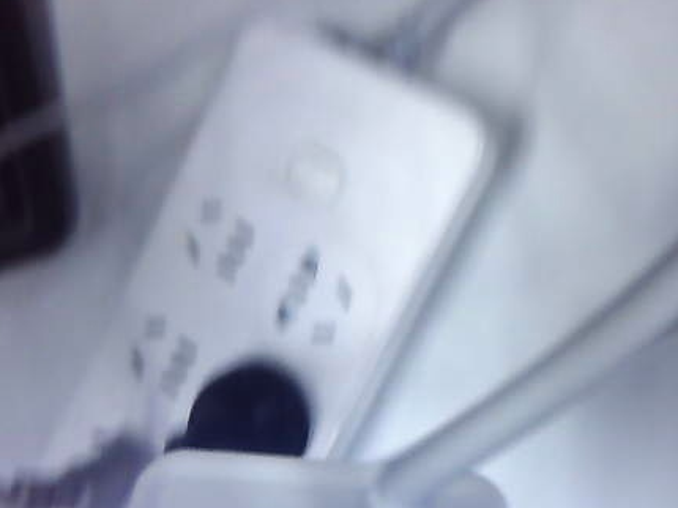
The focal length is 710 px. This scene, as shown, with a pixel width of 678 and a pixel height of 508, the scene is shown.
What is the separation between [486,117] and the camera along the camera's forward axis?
0.777 ft

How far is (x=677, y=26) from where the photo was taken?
0.717ft

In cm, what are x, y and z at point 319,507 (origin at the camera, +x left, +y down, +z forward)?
(0.2, 3.0, 8.5)

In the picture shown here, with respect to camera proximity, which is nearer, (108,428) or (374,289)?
(374,289)

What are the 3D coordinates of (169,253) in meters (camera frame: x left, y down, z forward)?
(0.058, 0.000, 0.252)

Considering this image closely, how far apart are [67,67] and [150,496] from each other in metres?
0.265

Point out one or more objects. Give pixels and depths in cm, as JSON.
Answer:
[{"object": "socket", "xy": [298, 278], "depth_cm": 23.2}]

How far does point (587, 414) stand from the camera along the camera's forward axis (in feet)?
0.714

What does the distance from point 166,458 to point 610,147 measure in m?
0.181

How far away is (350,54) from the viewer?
0.237m

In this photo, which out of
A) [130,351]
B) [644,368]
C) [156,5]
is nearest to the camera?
[644,368]

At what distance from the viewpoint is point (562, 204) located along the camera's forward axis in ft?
0.743

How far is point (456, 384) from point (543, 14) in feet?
0.407

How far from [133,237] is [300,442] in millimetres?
118

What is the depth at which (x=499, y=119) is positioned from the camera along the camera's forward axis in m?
0.237

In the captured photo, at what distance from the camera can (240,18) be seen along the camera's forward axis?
28.0 cm

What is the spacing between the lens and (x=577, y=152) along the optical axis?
8.91 inches

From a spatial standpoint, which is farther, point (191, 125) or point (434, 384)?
point (191, 125)
